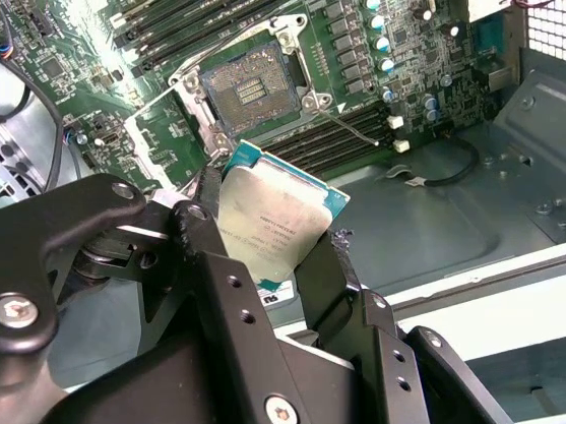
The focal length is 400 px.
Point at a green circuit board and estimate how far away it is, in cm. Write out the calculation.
Position in the image: (102, 56)
Opposite edges: (49, 95), (486, 95)
Span in pixels = 486 − 49 = 437 px
Physical span ≈ 31.8 cm
Depth = focal length × physical span / span in pixels = 400 × 31.8 / 437 = 29.1 cm
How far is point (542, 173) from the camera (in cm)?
21.4
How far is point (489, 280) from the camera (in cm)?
19.4
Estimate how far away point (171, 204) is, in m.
0.12
